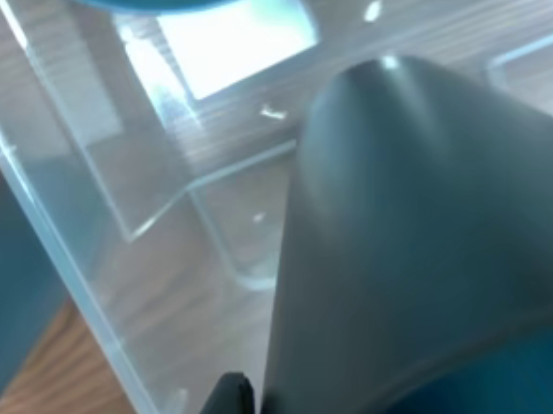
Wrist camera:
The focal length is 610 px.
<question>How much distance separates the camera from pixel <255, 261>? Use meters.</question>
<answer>0.359m</answer>
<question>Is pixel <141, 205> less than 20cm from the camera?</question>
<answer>No</answer>
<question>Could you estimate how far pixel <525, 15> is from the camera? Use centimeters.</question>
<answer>30.4cm</answer>
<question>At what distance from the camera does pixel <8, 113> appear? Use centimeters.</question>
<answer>21.6cm</answer>
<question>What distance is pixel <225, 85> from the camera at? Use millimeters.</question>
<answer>324mm</answer>
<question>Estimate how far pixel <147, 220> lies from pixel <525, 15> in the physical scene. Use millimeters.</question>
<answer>232mm</answer>
